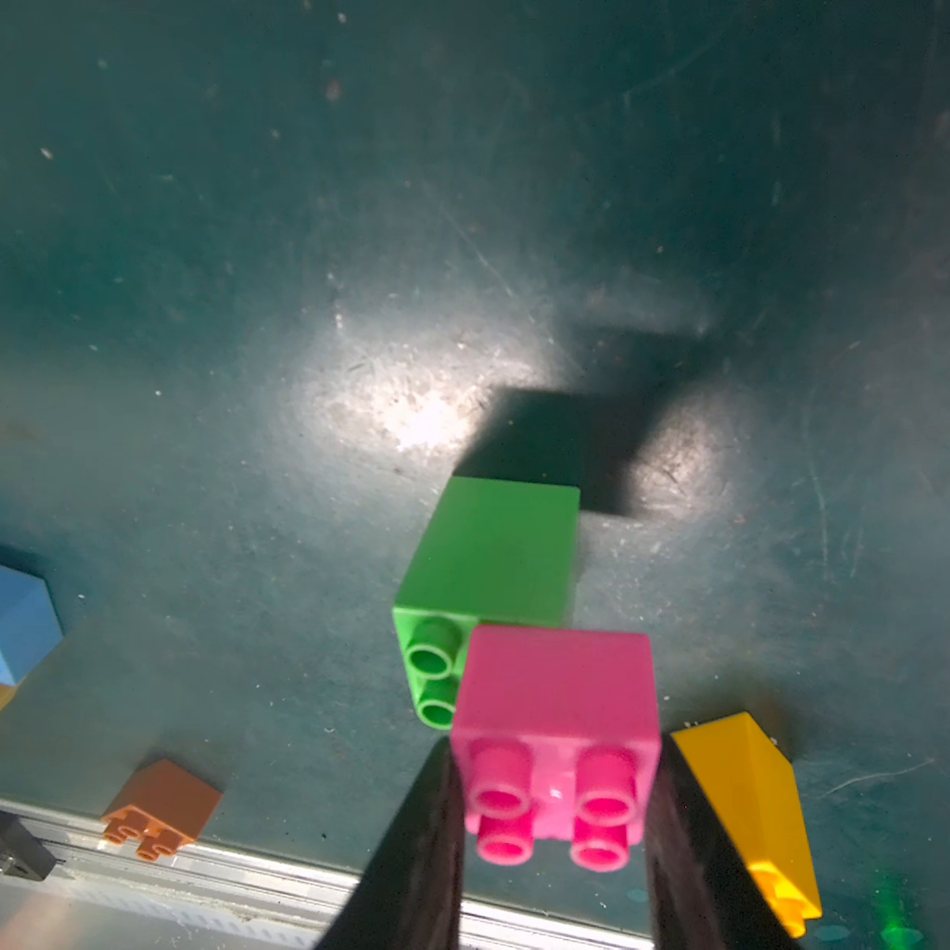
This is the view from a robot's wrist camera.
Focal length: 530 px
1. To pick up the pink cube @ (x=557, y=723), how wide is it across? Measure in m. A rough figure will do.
Close to 0.03 m.
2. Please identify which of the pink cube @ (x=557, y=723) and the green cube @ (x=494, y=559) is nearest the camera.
That would be the pink cube.
